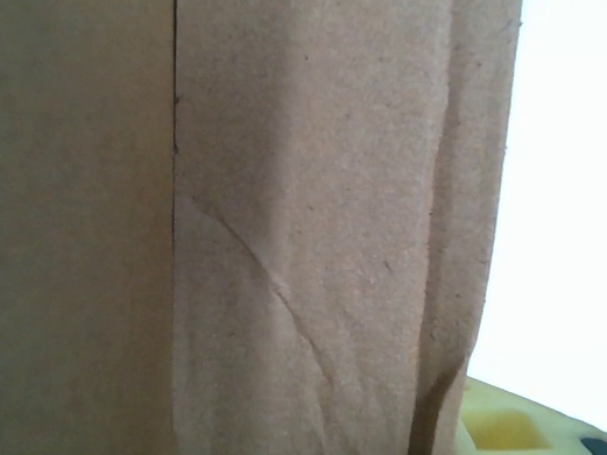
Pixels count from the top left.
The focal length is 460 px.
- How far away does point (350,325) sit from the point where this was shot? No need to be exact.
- 3 inches.
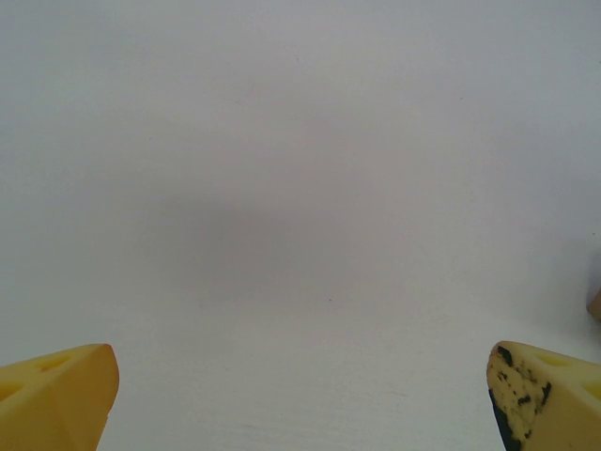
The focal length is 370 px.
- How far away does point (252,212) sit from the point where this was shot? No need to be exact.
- 9 inches.
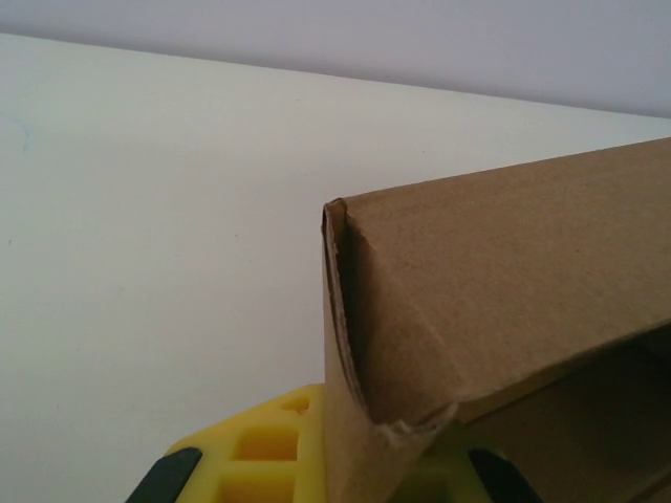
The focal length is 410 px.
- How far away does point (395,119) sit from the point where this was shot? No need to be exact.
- 16 inches.
